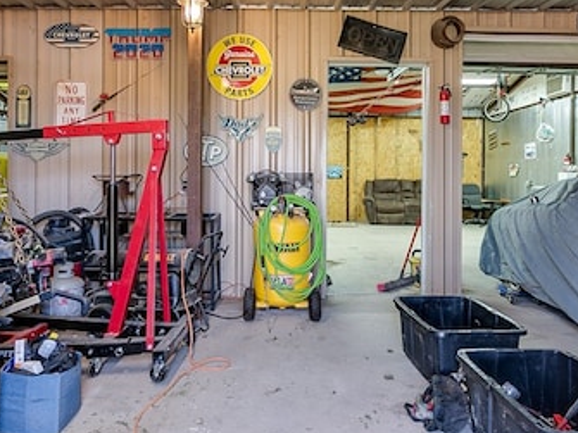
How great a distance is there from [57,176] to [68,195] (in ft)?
0.77

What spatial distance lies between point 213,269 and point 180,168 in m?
1.14

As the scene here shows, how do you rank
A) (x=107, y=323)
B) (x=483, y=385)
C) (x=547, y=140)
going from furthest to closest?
(x=547, y=140) → (x=107, y=323) → (x=483, y=385)

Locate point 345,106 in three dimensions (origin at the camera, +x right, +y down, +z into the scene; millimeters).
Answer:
(1416, -2827, 11021)

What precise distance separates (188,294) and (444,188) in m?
2.80

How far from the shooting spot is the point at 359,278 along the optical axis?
589 centimetres

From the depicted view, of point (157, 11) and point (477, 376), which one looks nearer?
point (477, 376)

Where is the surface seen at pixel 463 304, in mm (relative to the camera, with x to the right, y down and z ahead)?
(1267, 613, 3423)

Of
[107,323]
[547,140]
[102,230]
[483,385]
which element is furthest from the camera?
[547,140]

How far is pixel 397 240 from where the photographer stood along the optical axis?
9.16m

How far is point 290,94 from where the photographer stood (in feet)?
15.1

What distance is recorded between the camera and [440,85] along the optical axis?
15.4ft

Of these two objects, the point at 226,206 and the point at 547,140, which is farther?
the point at 547,140

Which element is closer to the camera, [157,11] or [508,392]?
[508,392]

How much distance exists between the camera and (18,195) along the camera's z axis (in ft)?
15.6

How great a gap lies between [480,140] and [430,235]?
32.1 ft

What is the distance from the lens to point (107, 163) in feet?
15.4

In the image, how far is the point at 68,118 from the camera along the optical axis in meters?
4.60

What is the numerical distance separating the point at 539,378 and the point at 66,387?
247 centimetres

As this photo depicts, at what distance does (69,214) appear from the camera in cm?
396

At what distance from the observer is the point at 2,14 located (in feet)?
14.7

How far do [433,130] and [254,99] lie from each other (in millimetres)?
1937

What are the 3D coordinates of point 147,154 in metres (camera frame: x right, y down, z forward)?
(-1.50, -0.68, 4.65)
